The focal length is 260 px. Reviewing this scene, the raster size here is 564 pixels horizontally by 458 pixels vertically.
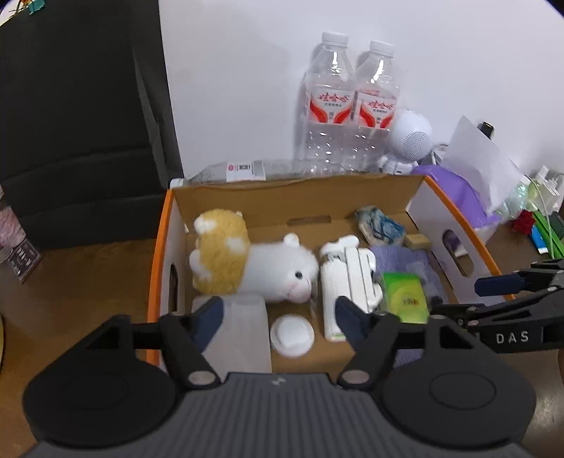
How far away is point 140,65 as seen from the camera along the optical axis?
6.78 inches

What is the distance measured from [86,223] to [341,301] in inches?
12.21

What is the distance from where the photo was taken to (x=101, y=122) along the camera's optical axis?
0.188 m

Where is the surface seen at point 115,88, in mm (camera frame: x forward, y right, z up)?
(170, -146, 129)

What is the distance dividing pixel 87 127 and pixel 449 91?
1.693 ft

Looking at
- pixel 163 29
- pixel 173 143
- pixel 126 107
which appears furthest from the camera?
pixel 173 143

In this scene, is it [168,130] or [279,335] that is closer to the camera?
[279,335]

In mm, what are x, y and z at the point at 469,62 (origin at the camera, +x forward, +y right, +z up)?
(287, 317, 294)

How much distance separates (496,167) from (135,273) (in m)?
0.447

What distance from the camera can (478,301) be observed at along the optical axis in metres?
0.227

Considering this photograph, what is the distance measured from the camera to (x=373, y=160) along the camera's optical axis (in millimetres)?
363

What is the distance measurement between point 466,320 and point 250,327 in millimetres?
160

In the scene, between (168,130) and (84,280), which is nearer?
(84,280)

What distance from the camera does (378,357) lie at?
0.067 m

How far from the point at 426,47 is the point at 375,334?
41.3cm

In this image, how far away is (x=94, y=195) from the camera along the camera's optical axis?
0.241 m

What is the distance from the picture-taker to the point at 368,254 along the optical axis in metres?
0.257

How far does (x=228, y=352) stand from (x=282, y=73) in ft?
1.056

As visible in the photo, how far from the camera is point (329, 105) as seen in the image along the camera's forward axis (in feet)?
0.938

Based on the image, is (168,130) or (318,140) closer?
(168,130)

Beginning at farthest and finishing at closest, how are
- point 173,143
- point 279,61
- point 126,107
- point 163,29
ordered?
1. point 173,143
2. point 279,61
3. point 163,29
4. point 126,107

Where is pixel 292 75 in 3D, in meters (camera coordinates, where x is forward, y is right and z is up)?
(0.299, 0.012, 0.210)

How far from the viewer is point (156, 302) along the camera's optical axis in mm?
173
